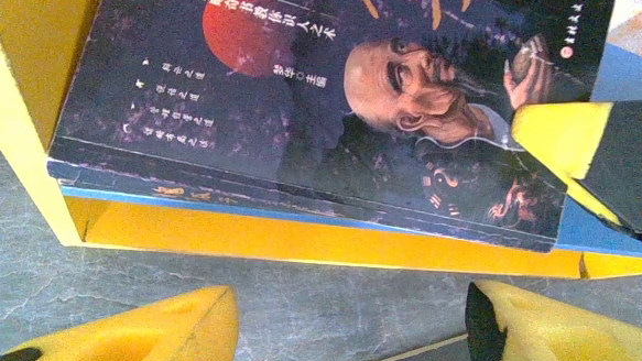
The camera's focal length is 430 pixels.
In which direction and by how much should the end effector translate sideways to align with the dark book at (332, 44)?
Roughly 0.3 inches left for the dark book at (332, 44).
In the hand cam, gripper up or down to aim squarely at the dark book at (332, 44)?
Direction: up.
What's the camera's distance to the dark book at (332, 44)?
Roughly 6.9 inches from the viewpoint.
